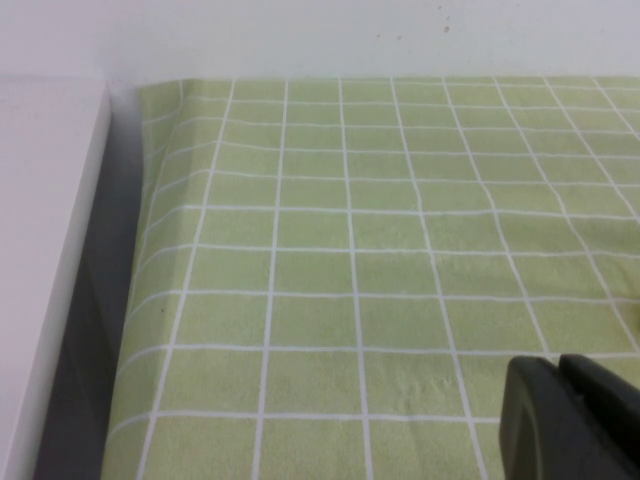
Let me know the depth of point (400,121). [millimeters] Reply in plain English. Answer: 514 mm or so.
how far is it point (400,121) to point (523,381)
[millimeters] Reply in plain English. Answer: About 435 mm, straight-line.
what depth is the white ledge near (45,251) at
[millimeters] Reply in plain English. Answer: Estimated at 374 mm.
I need to know which is nearer the camera, point (523,381) or point (409,150). Reply in plain English. Answer: Point (523,381) is closest.
Is point (393,42) at less than 270 mm from the camera? Return a boolean. Answer: false
does point (27,17) exceed 230 mm in distance from the camera
Return a boolean. Answer: true
From the camera, how far is point (322,45) (millimeters)? Reply in plain English. Answer: 557 mm, roughly.
Could you estimate how far point (528,352) is from the camera (millimeters)? Reply in plain English. Answer: Somewhere near 316 mm.
